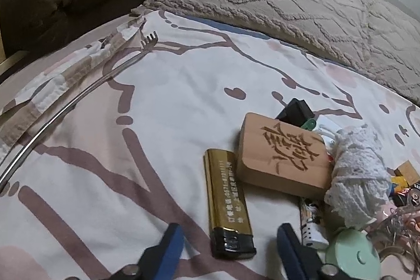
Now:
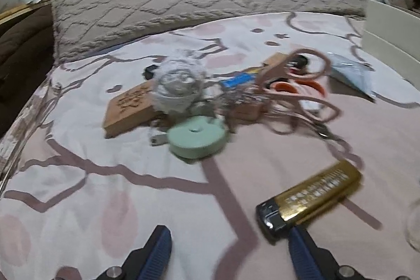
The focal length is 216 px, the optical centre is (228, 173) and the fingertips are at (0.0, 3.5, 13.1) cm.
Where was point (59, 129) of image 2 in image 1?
[144, 116]
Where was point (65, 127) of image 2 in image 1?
[154, 117]
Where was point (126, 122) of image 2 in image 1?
[275, 182]
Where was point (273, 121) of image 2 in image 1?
[404, 256]
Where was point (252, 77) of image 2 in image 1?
[395, 189]
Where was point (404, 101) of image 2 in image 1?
out of view
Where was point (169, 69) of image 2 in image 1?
[376, 171]
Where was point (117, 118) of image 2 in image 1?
[268, 167]
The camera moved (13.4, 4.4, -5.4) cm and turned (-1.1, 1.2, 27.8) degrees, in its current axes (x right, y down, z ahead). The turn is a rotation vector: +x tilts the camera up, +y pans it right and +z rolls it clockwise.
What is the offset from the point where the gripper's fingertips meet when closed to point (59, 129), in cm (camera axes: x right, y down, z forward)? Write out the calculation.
Match in image 1: (144, 116)
Lens distortion: too large to triangulate
Depth by eye ≈ 21.0 cm
Right of the camera ≈ -21.7 cm
Down from the camera ≈ -5.7 cm
Offset = (right, down, depth) - fingertips = (-21.7, -5.7, 21.0) - (0.0, 3.5, 13.1) = (-21.7, -9.2, 7.9) cm
Between the fingers? no
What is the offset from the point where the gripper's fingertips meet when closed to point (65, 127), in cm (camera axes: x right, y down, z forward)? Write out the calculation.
Match in image 1: (154, 117)
Lens distortion: too large to triangulate
Depth by eye ≈ 21.4 cm
Right of the camera ≈ -21.1 cm
Down from the camera ≈ -6.0 cm
Offset = (right, down, depth) - fingertips = (-21.1, -6.0, 21.4) - (0.0, 3.5, 13.1) = (-21.1, -9.5, 8.3) cm
Between the fingers? no
